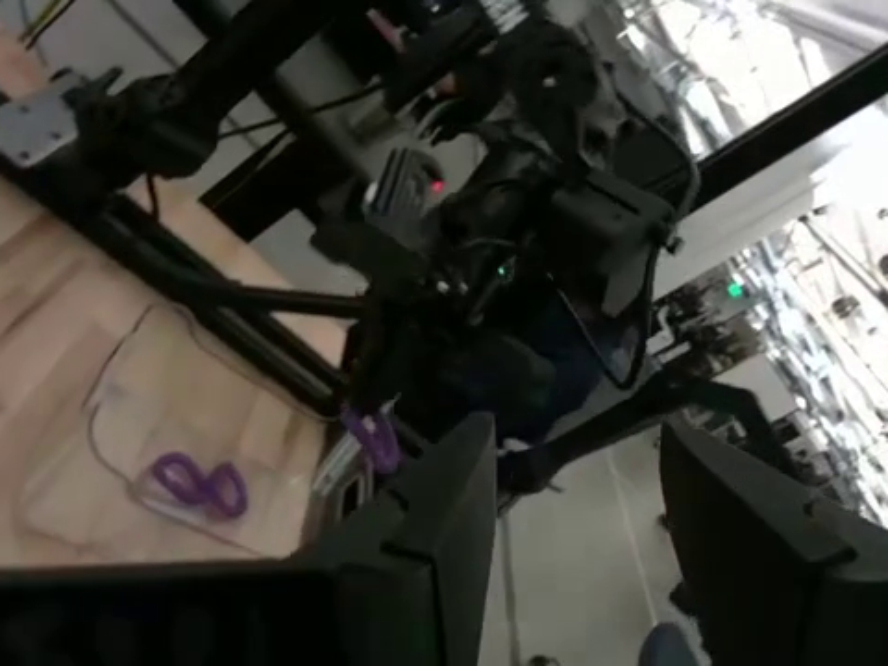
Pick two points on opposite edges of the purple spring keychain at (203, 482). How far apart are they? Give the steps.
Physical size ~ 9.1 cm
Endpoints: (150, 467), (246, 495)
Size in pixels = sqrt((246 - 150)**2 + (495 - 467)**2) = 100 px
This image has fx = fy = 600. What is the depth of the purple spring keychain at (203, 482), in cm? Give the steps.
Depth = focal length * physical size / size in pixels = 600 * 9.1 / 100 = 54.6 cm
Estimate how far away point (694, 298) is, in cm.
446.1
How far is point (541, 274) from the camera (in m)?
0.371
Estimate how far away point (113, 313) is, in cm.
56.6
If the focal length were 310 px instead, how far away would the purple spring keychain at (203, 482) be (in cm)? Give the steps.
Depth = focal length * physical size / size in pixels = 310 * 9.1 / 100 = 28.2 cm
